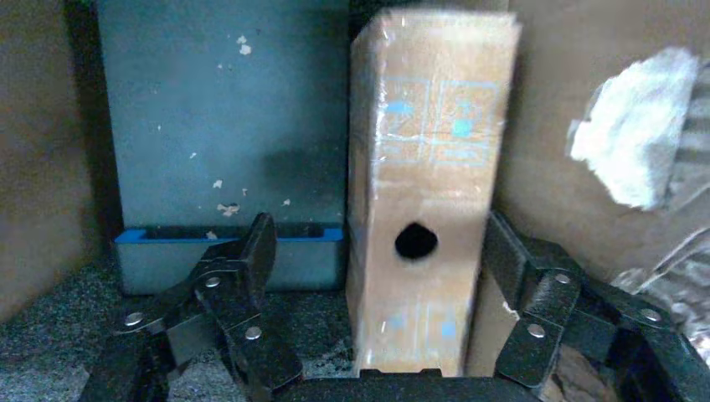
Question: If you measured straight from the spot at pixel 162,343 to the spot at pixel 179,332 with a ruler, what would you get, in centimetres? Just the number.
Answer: 0.5

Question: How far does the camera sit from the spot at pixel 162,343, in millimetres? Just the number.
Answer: 94

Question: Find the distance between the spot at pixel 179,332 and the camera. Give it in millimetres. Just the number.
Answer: 96

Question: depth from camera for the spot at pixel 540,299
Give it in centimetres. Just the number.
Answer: 9.8

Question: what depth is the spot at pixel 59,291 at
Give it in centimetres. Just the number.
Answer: 23.8

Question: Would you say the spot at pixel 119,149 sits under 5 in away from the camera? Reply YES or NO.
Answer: NO

